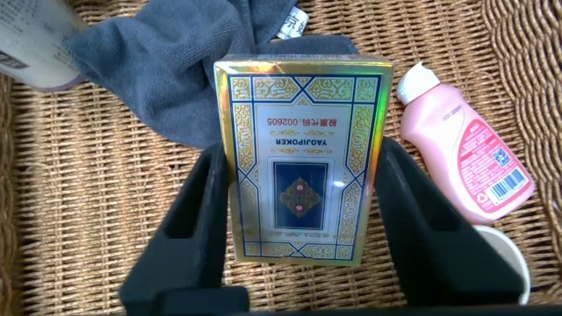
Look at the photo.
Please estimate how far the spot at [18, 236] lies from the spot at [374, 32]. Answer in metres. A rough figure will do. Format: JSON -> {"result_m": 0.31}
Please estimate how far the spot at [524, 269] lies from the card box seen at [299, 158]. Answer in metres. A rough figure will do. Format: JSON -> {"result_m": 0.16}
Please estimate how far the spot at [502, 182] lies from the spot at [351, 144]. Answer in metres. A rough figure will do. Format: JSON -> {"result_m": 0.14}
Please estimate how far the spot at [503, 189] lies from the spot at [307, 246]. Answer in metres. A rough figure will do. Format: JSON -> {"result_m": 0.14}
